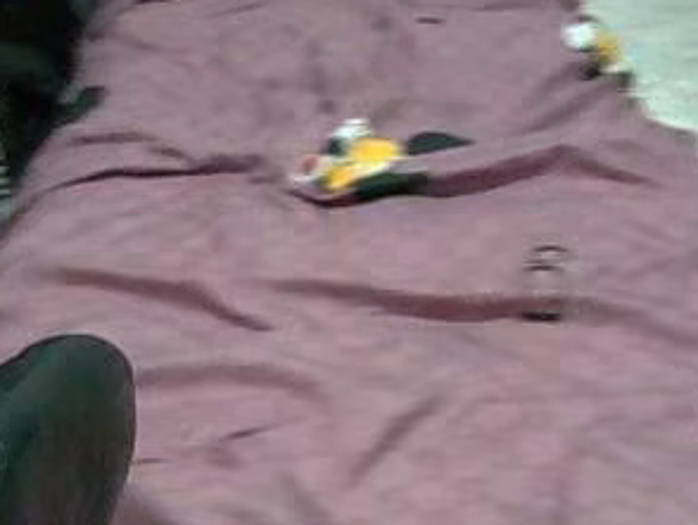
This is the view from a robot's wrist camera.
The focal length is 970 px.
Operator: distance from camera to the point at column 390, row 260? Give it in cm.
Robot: 55.3
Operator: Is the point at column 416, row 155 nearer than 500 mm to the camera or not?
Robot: No
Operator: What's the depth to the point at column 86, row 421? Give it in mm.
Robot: 91
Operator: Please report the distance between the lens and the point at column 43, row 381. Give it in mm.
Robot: 86
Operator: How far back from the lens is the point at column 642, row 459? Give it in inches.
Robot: 15.9
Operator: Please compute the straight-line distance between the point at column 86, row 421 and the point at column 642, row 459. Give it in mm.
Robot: 352
